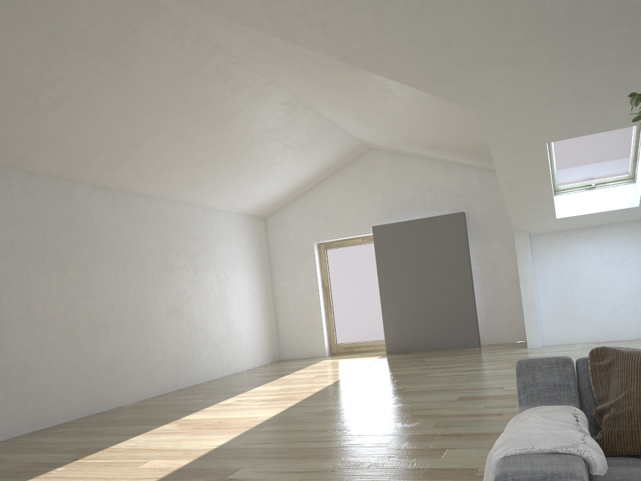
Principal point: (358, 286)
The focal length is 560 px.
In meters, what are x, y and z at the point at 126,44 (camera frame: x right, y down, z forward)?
(-2.09, -2.19, 5.01)

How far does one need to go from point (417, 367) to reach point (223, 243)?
161 inches

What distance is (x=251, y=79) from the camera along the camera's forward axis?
6.40 metres

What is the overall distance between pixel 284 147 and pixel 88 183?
2821 mm

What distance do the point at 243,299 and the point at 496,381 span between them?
5420 millimetres

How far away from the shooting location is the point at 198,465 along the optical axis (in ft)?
12.2

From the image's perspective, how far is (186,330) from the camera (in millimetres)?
8245

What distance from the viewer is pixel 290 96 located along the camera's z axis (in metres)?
7.11

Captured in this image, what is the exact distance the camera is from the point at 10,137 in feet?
17.8

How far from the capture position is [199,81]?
5993 millimetres

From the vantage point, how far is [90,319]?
6.62 metres

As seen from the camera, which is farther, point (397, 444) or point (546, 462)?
point (397, 444)

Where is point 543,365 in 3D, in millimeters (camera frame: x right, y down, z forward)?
(668, 285, 2010)

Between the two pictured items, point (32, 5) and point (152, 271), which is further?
point (152, 271)

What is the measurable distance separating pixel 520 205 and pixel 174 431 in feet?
16.9

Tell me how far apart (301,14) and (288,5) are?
0.13 meters

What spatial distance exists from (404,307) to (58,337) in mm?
5324

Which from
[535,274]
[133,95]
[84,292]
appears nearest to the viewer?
[133,95]

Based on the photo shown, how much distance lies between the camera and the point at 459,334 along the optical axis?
9.22 m

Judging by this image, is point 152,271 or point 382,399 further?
point 152,271

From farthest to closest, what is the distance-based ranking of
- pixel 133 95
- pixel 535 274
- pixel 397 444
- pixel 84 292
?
pixel 535 274
pixel 84 292
pixel 133 95
pixel 397 444

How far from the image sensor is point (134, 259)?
292 inches

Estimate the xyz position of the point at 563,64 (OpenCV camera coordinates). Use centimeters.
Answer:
(188, -204, 510)
